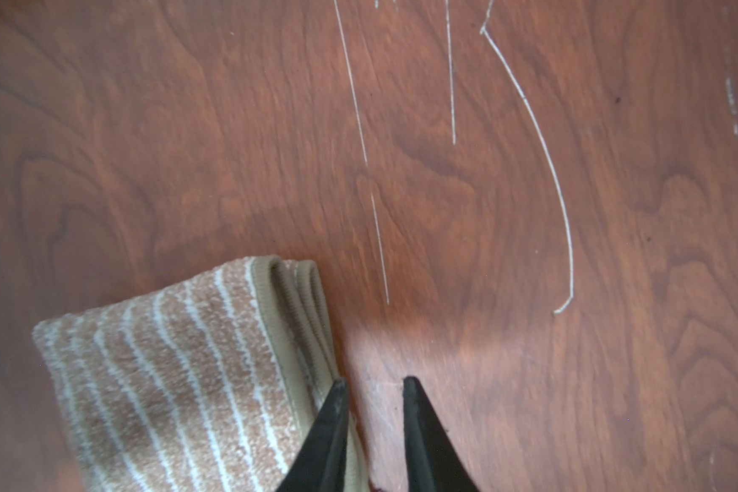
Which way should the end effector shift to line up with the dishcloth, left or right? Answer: left
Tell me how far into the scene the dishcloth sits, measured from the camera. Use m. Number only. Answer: 0.123
